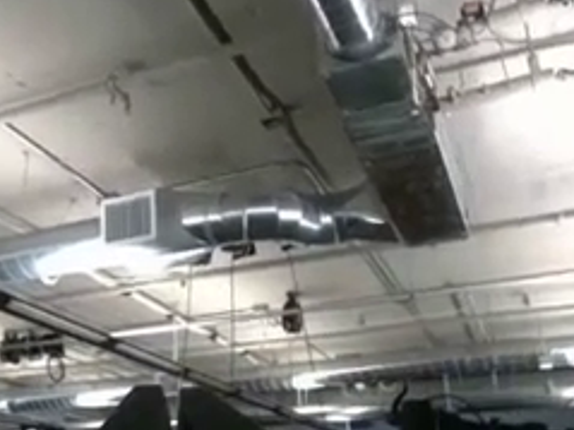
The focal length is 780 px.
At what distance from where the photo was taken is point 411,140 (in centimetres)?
309.0

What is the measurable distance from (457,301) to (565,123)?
177.0 centimetres

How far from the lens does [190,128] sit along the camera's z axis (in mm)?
3409

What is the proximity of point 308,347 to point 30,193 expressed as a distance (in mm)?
2219

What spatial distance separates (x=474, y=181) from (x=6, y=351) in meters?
2.957

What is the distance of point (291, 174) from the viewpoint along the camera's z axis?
3821mm

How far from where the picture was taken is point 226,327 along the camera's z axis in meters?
5.091

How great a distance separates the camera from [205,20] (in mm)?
2835

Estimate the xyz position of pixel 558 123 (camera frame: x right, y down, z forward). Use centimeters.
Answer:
(106.3, -35.8, 353.3)

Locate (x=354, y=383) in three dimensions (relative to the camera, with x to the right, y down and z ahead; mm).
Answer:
(404, 1067, 5076)

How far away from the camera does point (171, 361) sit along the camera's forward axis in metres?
5.039

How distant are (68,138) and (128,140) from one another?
0.873 ft

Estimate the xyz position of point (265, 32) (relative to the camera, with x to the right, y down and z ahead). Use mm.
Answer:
(-94, -657, 2940)

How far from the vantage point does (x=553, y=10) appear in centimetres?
298.1

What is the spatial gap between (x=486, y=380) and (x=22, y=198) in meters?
3.121

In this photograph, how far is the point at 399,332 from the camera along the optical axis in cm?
518.9

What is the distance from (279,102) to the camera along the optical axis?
3332mm
